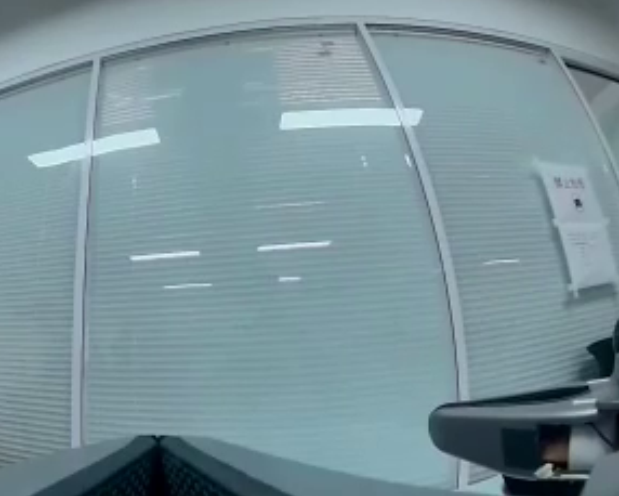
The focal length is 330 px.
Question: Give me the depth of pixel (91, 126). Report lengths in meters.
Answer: about 1.011 meters

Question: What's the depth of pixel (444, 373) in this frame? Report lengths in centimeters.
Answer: about 97.2 centimeters

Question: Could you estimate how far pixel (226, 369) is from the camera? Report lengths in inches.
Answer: about 33.5 inches

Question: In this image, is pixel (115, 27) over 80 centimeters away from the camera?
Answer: yep

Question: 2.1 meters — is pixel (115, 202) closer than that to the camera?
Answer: yep

